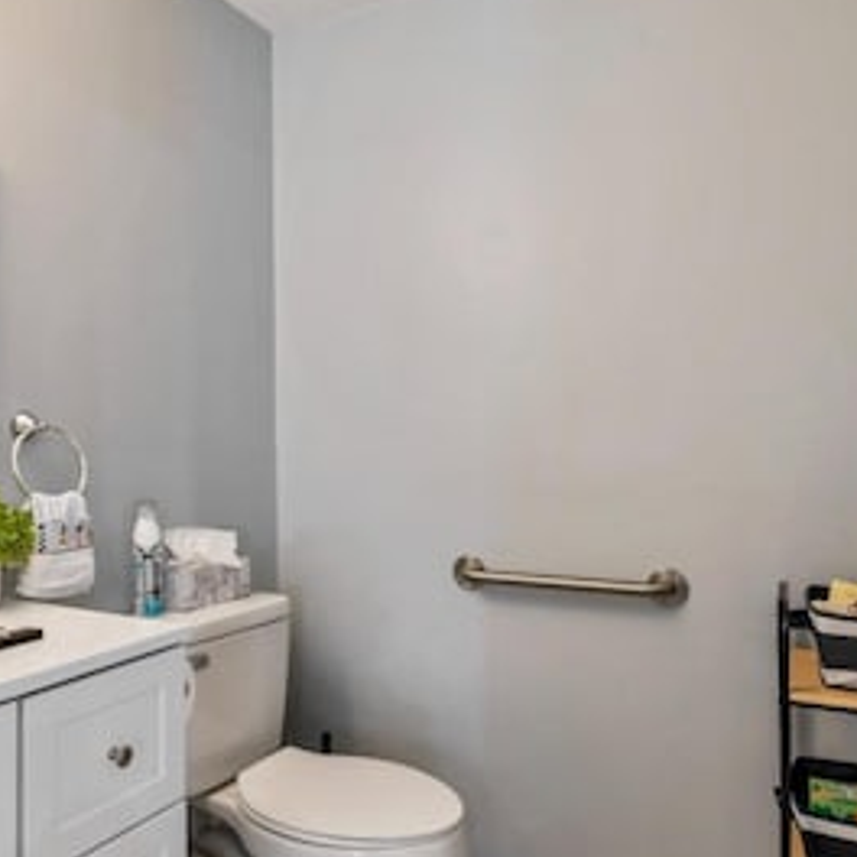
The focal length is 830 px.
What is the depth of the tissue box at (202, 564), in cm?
184.5
